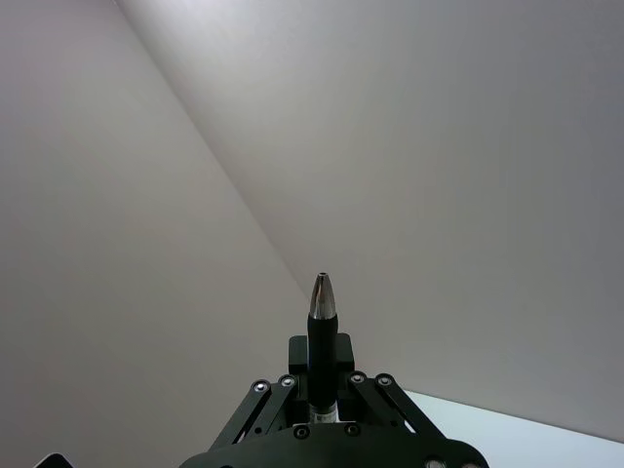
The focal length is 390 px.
camera to the point at column 244, row 235 distance pls ~81.9cm
Can you tell how far the point at column 401, row 351 is from the camera? ~70.7cm
Can you tell how far the point at column 82, row 31 is from the camera? ~70.5cm
Camera-to-point at column 454, row 235 range? ~43.6cm
please estimate depth for the point at column 483, row 146 ~34.5cm
What depth would a depth sensor at the camera report for the point at column 565, row 409? ~45.5cm
Camera-to-point at column 273, row 413 range? ~13.2cm
